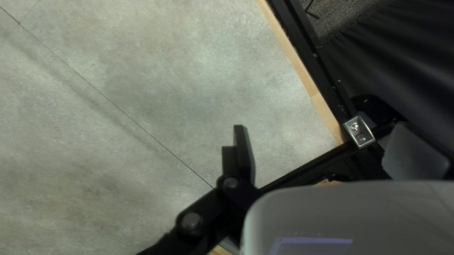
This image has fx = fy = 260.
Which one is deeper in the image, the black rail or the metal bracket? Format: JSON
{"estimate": "metal bracket"}

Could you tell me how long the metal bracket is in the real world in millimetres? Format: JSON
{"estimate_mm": 34}

